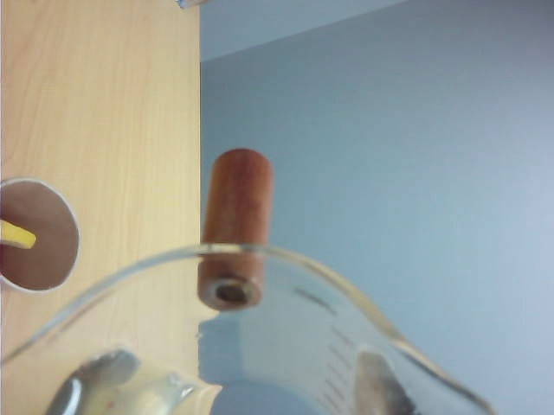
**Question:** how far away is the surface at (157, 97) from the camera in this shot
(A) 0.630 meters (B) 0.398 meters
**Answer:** (A)

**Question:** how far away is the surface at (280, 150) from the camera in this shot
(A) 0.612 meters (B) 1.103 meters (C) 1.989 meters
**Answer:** (C)

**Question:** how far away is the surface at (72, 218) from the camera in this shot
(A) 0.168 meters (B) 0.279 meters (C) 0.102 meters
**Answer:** (B)

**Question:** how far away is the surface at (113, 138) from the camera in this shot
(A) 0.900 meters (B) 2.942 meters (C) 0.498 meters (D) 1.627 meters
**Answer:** (C)

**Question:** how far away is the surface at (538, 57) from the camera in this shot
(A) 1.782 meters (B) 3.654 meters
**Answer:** (A)

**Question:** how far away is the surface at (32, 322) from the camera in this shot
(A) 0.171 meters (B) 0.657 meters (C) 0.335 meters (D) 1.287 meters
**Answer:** (C)

